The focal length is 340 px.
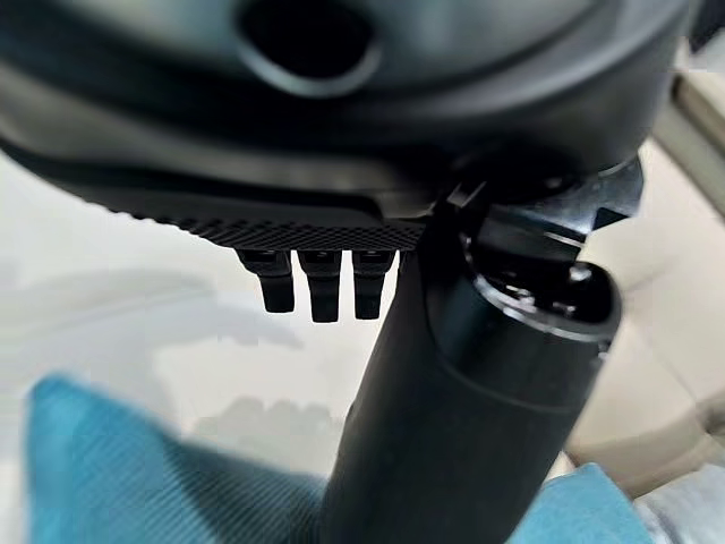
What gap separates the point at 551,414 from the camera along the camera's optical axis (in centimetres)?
6.0

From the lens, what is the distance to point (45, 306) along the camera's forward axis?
0.180 meters

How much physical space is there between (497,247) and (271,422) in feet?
0.629

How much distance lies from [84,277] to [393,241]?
203 millimetres

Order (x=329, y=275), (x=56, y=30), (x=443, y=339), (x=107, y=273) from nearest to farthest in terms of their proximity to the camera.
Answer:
(x=56, y=30) < (x=443, y=339) < (x=329, y=275) < (x=107, y=273)

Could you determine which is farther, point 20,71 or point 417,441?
point 417,441

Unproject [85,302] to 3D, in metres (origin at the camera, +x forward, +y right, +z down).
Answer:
(0.190, -0.163, 0.009)

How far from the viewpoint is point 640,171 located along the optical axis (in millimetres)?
63

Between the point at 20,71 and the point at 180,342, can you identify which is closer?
the point at 20,71

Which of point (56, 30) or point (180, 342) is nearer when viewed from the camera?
point (56, 30)

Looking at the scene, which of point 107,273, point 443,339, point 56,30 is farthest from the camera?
point 107,273

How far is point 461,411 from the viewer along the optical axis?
6.2cm

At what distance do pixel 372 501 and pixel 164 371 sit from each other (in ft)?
0.539

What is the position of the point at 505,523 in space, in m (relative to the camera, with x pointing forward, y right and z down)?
(0.075, 0.028, 0.052)

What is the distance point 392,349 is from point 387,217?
2.8 cm

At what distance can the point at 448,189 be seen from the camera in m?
0.062

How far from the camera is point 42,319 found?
0.178 m

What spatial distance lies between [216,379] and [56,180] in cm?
17.3

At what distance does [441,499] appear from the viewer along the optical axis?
71 millimetres

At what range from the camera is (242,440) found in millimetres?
196

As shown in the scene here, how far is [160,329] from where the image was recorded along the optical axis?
0.201 m

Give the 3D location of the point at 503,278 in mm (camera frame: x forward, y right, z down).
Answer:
(65, 24, -1)
